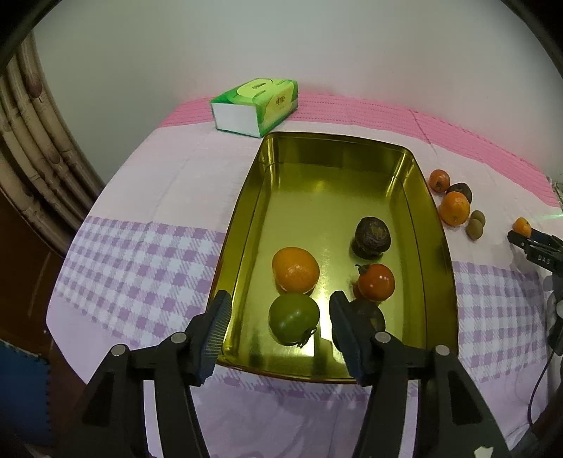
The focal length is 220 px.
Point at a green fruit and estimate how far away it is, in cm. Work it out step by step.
Location: (294, 315)
Edges: (268, 315), (317, 323)
Apparent size = sqrt((317 - 268)^2 + (323 - 315)^2) = 50 px
Physical size ≈ 3.4 cm
Depth = focal length * physical size / apparent size = 220 * 3.4 / 50 = 15.0 cm
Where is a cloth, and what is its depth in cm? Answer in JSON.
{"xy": [137, 272], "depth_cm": 19.8}
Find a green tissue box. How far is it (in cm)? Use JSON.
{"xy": [255, 107], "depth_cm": 26.9}
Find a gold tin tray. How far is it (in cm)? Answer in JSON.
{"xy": [308, 190], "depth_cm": 24.3}
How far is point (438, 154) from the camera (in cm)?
28.7
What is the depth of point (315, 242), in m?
0.207
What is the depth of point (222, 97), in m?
0.288
